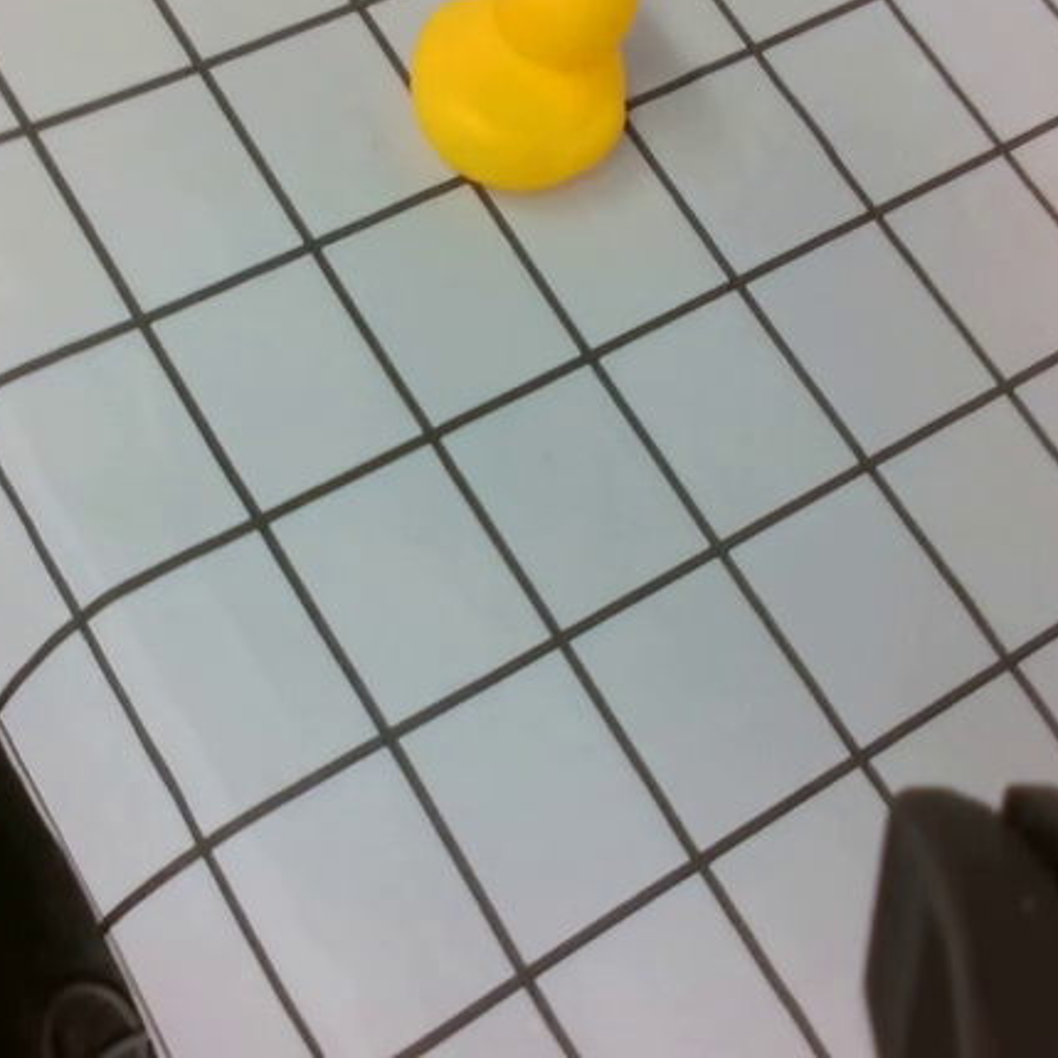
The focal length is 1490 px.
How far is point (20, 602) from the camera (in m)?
0.280
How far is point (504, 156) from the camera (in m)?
0.309
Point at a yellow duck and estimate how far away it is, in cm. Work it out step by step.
Location: (526, 60)
Edges: (418, 43), (624, 63)
Apparent span = sqrt((624 - 418)**2 + (63 - 43)**2) = 207 px
Real span ~ 4.4 cm
Depth = focal length * real span / apparent span = 1490 * 4.4 / 207 = 31.7 cm
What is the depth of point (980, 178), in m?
0.335
